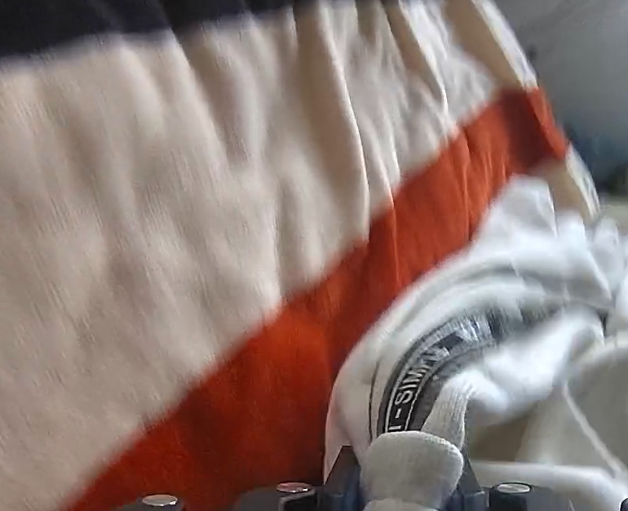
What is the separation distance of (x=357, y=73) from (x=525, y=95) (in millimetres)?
328

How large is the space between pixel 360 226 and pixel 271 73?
92 mm

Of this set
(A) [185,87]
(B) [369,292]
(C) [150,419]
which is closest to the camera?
(C) [150,419]

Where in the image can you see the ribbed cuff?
[406,482]

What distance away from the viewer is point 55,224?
184 millimetres

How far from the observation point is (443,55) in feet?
1.686

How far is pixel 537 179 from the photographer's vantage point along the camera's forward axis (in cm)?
60.9

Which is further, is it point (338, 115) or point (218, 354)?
point (338, 115)

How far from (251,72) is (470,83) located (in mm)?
321

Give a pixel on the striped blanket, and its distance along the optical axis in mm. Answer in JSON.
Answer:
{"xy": [72, 237], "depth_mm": 188}

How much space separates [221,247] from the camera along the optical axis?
24.1 cm

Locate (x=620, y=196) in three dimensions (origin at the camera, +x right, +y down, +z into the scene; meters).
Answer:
(0.856, -0.185, 1.576)

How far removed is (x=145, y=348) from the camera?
200 mm

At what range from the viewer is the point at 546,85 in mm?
1745

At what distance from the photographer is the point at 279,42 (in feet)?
1.014

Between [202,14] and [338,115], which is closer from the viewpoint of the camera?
[202,14]

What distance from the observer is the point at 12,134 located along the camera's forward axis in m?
0.174

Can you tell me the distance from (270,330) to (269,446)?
0.157 ft

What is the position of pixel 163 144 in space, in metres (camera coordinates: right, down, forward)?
(-0.058, -0.043, 0.229)
